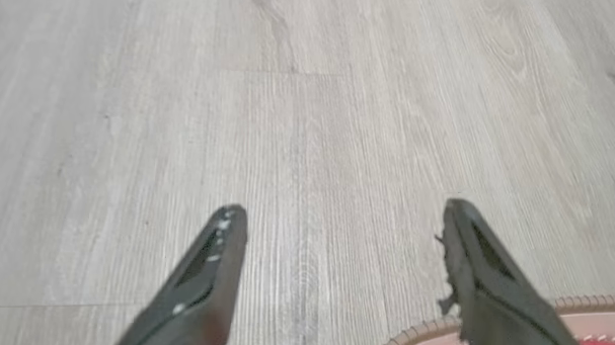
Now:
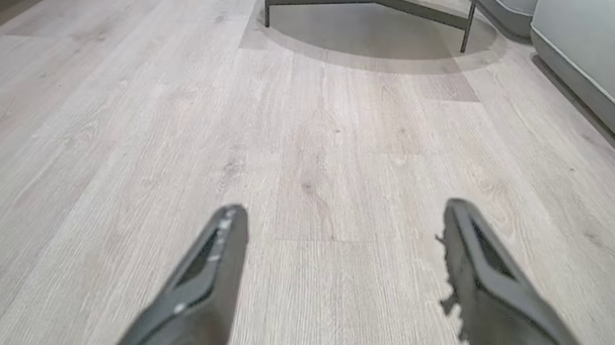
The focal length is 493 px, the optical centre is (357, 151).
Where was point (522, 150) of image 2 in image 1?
out of view
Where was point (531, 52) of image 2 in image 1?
out of view
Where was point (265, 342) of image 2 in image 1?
[202, 211]
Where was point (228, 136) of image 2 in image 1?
out of view
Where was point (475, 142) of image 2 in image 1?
out of view
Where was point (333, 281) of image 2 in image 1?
[294, 128]
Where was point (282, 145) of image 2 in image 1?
out of view
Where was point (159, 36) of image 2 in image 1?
out of view
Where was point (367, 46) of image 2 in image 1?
out of view
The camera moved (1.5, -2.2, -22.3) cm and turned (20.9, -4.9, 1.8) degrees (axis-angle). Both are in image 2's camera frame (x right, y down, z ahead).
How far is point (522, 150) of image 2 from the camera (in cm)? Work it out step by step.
In image 1: out of view, so can't triangulate
Depth by eye ≈ 119.9 cm
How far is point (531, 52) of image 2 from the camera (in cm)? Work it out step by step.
In image 1: out of view, so can't triangulate
Depth by eye ≈ 183.3 cm
